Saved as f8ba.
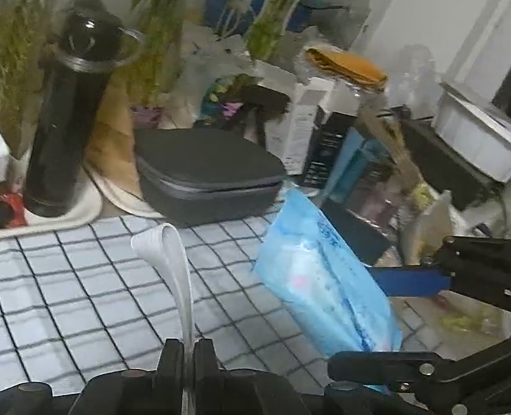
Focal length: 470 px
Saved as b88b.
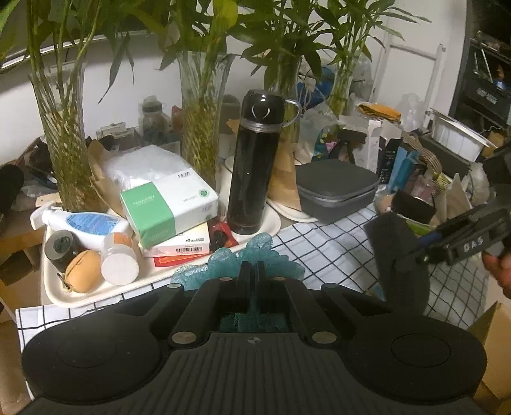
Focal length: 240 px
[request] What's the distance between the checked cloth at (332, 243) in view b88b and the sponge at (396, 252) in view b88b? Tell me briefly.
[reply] Straight line: 203 millimeters.
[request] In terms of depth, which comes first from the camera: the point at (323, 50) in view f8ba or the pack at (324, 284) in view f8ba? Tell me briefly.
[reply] The pack at (324, 284) in view f8ba sits closer.
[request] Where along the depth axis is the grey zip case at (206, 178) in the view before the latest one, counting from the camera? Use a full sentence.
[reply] The camera is 564 millimeters from the grey zip case at (206, 178) in the view before the latest one.
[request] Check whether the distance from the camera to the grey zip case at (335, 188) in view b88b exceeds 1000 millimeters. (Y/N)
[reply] N
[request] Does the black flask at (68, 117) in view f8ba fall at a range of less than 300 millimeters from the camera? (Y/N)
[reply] N
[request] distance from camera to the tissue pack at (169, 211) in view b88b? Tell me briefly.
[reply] 312 millimeters, roughly.
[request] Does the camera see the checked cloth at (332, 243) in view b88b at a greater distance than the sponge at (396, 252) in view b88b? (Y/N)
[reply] Y
